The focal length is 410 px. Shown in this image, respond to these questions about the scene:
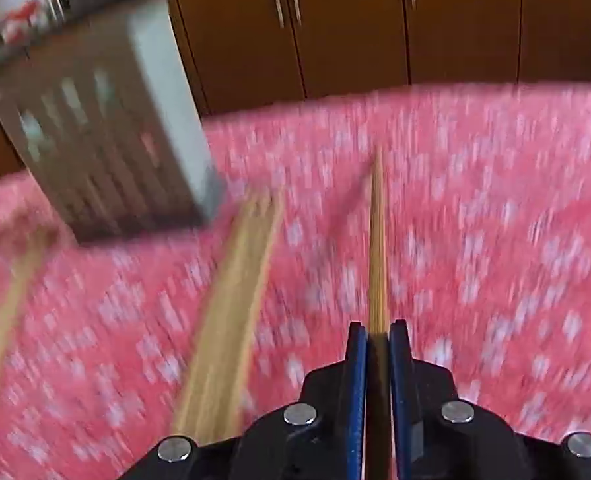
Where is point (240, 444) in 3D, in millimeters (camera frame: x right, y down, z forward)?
(-12, 39, 72)

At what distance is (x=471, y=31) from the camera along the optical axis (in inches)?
46.43

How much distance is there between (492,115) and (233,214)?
0.235 metres

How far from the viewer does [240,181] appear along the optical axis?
0.314 metres

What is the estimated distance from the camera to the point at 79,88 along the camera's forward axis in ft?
0.676

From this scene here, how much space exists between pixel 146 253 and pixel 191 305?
0.069 metres

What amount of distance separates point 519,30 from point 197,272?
1434 millimetres

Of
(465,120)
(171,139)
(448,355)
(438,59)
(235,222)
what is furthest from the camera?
(438,59)

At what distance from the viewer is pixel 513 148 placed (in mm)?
274

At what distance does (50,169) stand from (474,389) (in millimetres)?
297

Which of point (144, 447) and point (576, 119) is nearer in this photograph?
point (144, 447)

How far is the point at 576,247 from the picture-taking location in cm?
19.3

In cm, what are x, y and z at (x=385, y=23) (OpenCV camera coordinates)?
(27.6, -72.9, 120.7)

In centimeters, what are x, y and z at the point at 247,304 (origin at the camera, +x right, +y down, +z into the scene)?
(-2.7, 3.5, 21.9)

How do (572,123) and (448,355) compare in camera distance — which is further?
(572,123)

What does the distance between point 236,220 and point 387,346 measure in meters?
0.178

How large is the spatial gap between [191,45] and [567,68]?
4.632 feet

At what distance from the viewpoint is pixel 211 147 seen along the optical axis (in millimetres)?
369

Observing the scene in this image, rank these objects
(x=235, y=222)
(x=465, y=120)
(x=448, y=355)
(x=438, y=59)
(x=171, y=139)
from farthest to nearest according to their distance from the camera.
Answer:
(x=438, y=59)
(x=465, y=120)
(x=235, y=222)
(x=171, y=139)
(x=448, y=355)

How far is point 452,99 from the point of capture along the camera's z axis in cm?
34.6

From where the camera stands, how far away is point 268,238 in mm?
255

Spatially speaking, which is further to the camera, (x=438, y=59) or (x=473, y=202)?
(x=438, y=59)

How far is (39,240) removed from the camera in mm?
329
